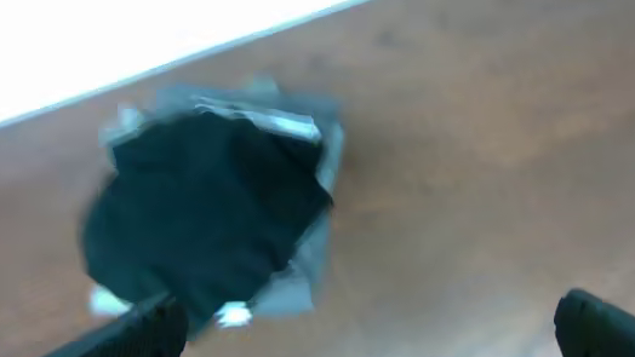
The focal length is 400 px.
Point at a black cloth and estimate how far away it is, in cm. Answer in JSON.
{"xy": [206, 207], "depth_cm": 33.4}
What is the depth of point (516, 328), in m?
0.429
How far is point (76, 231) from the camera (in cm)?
52.6
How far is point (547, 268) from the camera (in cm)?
45.0
